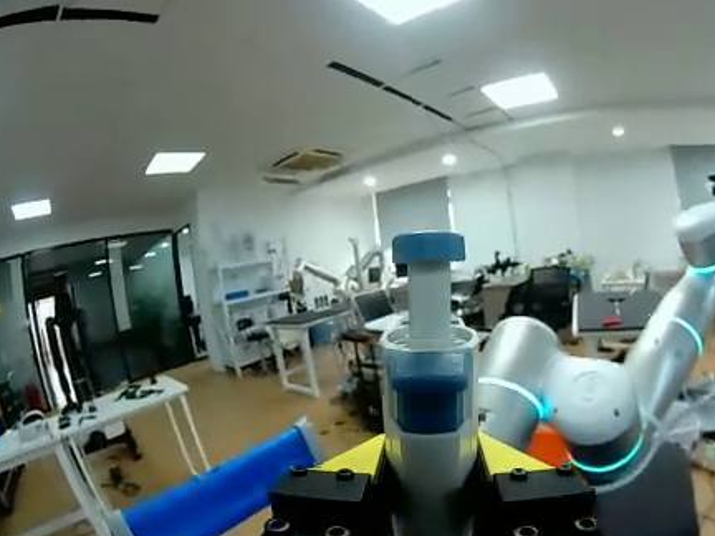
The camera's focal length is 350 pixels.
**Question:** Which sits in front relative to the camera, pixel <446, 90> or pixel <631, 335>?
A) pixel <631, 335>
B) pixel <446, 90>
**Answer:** A) pixel <631, 335>

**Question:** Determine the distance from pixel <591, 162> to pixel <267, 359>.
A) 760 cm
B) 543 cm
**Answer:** B) 543 cm

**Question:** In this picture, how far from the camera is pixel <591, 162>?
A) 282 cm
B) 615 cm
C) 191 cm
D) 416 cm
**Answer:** D) 416 cm

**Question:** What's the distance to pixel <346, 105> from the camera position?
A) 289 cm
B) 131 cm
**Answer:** A) 289 cm

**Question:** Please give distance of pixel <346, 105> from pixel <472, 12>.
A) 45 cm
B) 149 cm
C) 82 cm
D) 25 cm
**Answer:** B) 149 cm

